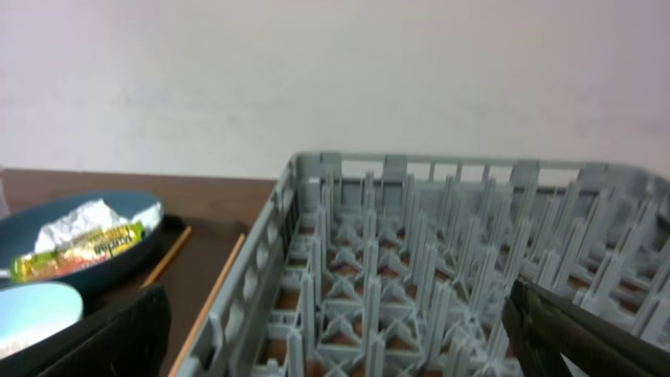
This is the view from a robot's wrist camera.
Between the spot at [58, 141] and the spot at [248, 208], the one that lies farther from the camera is the spot at [58, 141].
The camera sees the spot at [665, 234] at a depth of 17 inches.
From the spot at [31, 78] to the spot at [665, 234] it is 39 inches.
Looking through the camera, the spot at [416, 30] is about 21 inches away.
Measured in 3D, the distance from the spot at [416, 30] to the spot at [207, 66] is 14 inches.
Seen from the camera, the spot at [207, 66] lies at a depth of 22 inches.
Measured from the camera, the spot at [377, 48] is 21 inches away.
